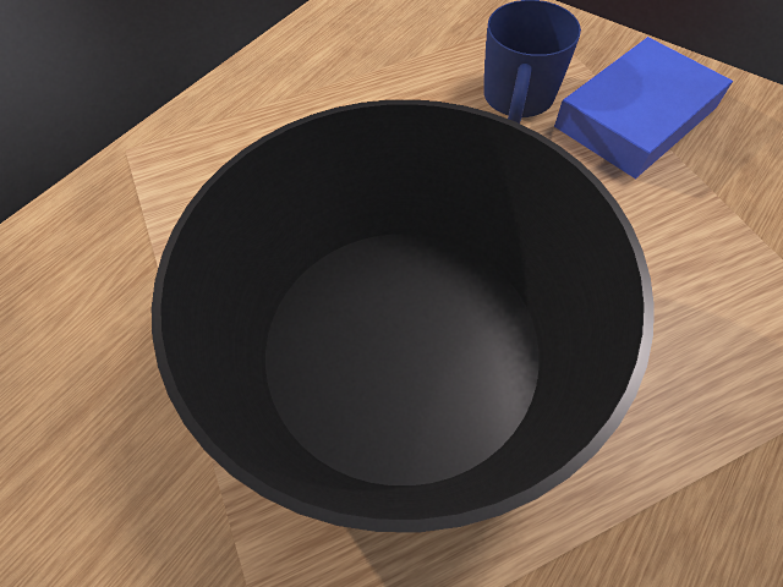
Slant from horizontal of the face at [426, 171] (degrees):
72
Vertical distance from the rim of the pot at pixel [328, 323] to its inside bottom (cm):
9.1
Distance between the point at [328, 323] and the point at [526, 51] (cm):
30.3
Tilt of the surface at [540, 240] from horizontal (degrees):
71
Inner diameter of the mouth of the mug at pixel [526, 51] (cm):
6.8
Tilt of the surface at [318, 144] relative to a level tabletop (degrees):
77
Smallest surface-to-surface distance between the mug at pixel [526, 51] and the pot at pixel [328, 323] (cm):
8.2
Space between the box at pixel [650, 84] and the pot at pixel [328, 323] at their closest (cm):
12.3
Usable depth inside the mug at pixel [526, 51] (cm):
5.6
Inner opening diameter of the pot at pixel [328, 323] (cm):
22.9
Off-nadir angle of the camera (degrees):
30
